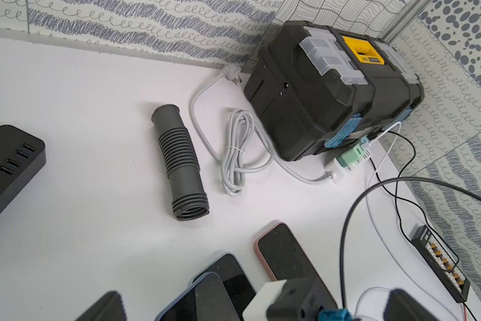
Work out which of the toolbox at (333, 85) and the black power strip at (424, 239) is closer to the camera.
Options: the toolbox | the black power strip
=> the toolbox
need width of the black ribbed hose
Options: 44 mm | 93 mm | 195 mm
=> 44 mm
how big is the black ribbed hose lengthwise
Options: 330 mm | 166 mm
=> 166 mm
Please give distance of the black power strip at (424, 239) from the black ribbed hose at (190, 199).
Options: 956 mm | 549 mm | 316 mm
=> 549 mm
